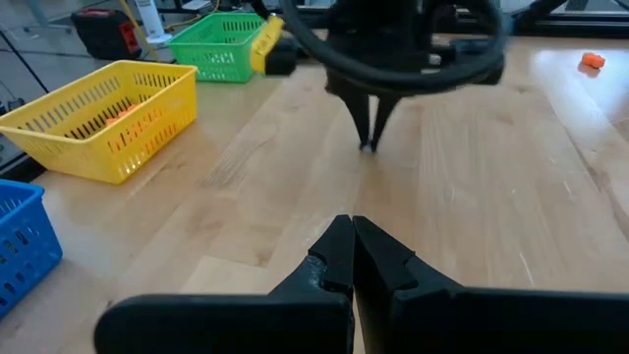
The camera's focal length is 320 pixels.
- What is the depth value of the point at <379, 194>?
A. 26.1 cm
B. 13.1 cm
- A. 26.1 cm
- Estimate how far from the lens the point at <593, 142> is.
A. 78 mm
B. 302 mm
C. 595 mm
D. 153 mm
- B. 302 mm
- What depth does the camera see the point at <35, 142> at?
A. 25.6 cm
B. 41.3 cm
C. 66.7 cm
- A. 25.6 cm
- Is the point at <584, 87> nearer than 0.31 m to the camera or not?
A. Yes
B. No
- B. No
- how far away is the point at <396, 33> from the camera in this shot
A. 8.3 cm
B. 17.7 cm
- B. 17.7 cm
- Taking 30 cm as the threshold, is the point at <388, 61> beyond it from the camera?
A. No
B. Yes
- A. No
